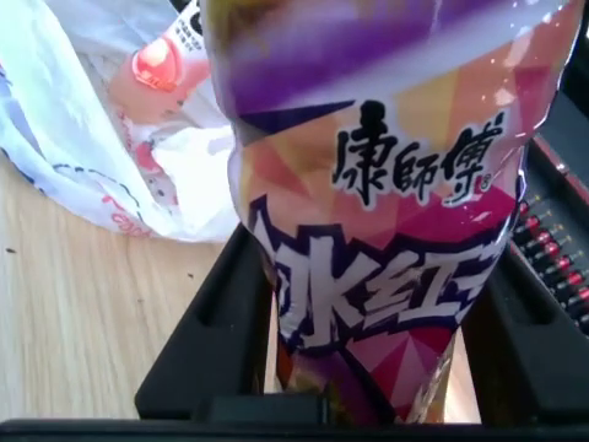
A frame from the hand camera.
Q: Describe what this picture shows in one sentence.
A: A black gripper holds a shiny, colourful package with Chinese writing above a light wood-grain surface, with a white plastic bag and a pinkish bottle-like item at the upper left and a dark object with a row of small red-and-black parts at the right.
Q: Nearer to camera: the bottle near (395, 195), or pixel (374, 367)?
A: bottle near (395, 195)
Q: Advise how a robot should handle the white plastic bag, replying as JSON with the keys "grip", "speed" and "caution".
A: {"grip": "pinch a gathered fold of the plastic", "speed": "slow", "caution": "the thin plastic may tear or snag, and anything inside could spill out"}
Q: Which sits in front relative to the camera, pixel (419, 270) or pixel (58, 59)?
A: pixel (419, 270)
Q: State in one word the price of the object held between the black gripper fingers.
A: Unknown
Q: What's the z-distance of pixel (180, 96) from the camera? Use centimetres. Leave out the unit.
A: 41.2
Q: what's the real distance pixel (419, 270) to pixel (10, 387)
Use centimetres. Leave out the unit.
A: 20.8
